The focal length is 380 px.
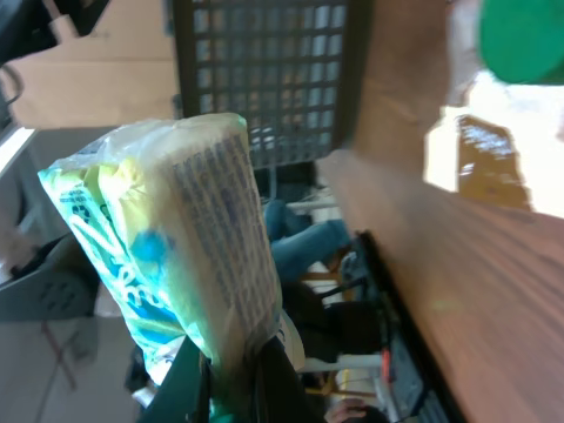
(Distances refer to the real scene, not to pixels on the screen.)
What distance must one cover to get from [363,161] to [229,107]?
215mm

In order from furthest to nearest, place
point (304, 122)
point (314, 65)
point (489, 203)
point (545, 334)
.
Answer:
1. point (304, 122)
2. point (314, 65)
3. point (489, 203)
4. point (545, 334)

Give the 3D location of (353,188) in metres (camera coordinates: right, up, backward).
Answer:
(0.114, 0.037, -0.635)

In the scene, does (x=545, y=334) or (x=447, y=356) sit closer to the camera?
(x=545, y=334)

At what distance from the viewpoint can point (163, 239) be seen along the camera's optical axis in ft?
0.214

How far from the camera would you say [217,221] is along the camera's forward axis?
75 millimetres

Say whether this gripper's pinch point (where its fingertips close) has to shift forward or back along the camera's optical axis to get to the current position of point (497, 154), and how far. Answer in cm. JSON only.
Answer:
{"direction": "forward", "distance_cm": 18.3}

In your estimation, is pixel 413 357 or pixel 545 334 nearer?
pixel 545 334

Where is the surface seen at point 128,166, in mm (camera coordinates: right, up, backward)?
(-26, 8, -63)

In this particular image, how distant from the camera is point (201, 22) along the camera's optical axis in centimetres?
47.1

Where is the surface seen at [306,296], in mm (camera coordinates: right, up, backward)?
(28, -103, -467)

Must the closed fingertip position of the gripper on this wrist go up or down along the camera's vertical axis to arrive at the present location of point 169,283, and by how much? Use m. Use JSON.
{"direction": "up", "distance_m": 0.021}

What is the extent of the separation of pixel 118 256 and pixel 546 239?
0.287m

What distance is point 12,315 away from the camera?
1.159 ft

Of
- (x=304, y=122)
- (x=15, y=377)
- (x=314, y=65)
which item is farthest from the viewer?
(x=15, y=377)

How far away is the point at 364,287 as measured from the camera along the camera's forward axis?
0.519 m

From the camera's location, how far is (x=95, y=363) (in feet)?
12.304

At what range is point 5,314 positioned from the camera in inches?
13.85

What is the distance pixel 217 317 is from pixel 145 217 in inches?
0.98

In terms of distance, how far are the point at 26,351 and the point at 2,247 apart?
3.820m

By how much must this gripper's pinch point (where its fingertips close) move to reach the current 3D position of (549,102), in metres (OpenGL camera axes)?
(0.163, 0.097, -0.139)

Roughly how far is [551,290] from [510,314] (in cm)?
4.5

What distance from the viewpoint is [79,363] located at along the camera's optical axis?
146.13 inches

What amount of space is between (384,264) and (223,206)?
18.84 inches

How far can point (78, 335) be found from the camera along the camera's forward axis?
393.2 cm

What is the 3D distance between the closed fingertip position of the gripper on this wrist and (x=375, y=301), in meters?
0.422

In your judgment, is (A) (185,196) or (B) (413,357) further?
(B) (413,357)
